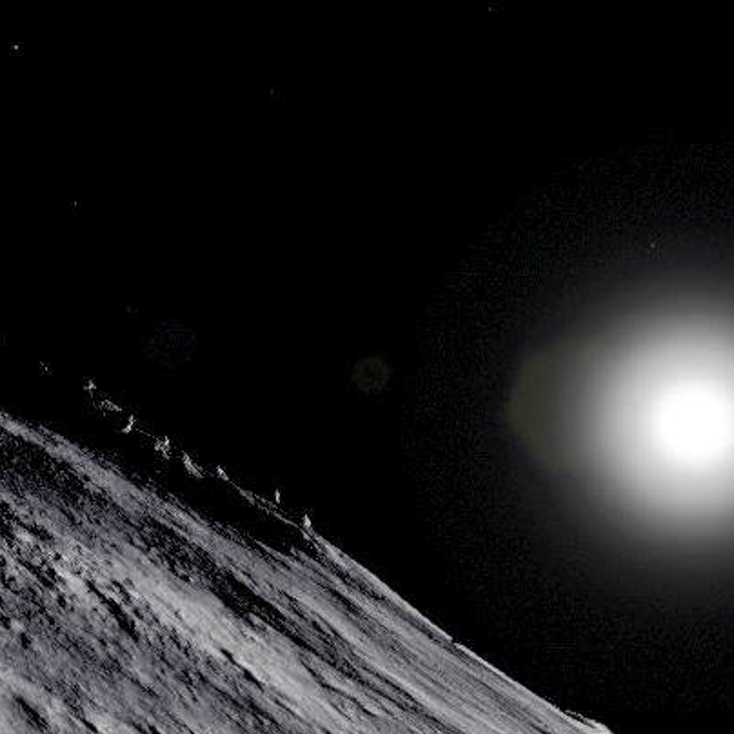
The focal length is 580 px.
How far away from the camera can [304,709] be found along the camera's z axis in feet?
56.9

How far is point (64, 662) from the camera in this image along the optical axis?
10.7 meters

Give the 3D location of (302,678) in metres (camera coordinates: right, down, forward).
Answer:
(-2.57, 11.63, 21.51)

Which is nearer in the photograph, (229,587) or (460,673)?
(229,587)

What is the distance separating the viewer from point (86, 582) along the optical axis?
57.9ft

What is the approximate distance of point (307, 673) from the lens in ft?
75.2

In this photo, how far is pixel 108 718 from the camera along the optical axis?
371 inches

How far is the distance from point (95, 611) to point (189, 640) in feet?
12.3

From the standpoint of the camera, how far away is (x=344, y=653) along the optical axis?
1272 inches

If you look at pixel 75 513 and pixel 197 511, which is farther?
pixel 197 511

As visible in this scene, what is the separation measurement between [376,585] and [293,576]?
3261 centimetres

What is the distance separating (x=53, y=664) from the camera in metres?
10.3

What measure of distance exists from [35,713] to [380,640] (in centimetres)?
3934

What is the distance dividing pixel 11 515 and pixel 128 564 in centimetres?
545

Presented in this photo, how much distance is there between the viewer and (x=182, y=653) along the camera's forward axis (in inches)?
632

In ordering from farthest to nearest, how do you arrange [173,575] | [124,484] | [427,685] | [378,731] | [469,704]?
1. [124,484]
2. [469,704]
3. [427,685]
4. [173,575]
5. [378,731]

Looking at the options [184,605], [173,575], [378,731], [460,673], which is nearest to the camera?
[378,731]

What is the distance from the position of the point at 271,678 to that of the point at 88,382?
5879 cm

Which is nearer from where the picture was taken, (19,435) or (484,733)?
(484,733)

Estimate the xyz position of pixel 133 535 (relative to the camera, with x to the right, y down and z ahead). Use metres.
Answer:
(-12.87, 9.27, 30.17)

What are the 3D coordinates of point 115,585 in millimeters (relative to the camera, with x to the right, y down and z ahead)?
(-8907, 7741, 19318)

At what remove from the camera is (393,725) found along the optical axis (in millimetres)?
21778

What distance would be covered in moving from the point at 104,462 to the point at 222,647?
35.9 meters
